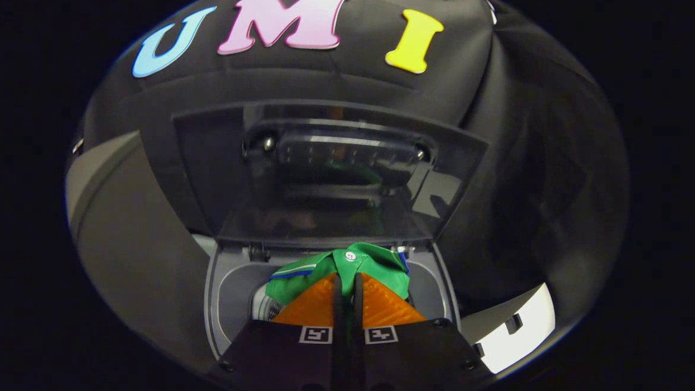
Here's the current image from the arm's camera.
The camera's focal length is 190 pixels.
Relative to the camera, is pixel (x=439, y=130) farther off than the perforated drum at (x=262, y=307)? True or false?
False.
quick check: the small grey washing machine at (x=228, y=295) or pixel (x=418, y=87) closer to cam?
The small grey washing machine at (x=228, y=295).
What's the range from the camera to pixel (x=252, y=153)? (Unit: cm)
About 16.1 centimetres.
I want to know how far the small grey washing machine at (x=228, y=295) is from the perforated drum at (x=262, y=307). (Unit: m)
About 0.071 metres.
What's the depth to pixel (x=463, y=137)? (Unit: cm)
About 18.0 centimetres.
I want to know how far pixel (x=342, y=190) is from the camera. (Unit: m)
About 0.210 metres.
